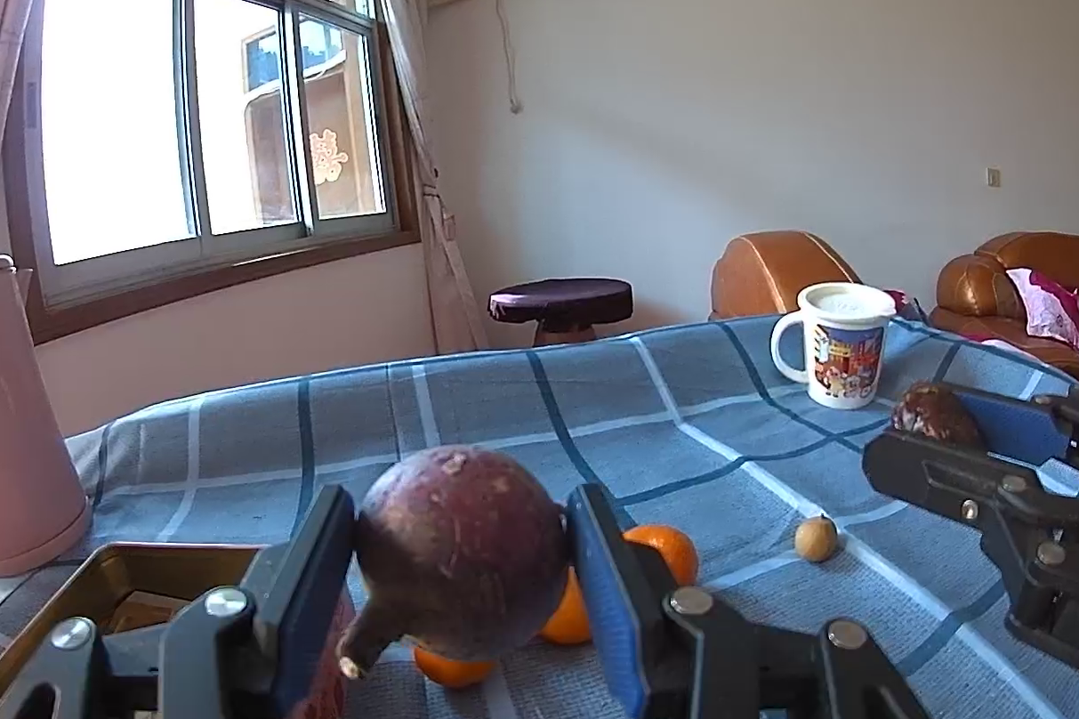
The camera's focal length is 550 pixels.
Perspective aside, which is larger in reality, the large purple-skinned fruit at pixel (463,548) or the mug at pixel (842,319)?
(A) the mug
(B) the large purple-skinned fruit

A

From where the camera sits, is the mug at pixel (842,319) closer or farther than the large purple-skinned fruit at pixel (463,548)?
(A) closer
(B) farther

B

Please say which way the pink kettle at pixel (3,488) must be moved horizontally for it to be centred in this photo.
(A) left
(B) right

B

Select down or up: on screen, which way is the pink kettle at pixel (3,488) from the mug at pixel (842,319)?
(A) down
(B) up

A

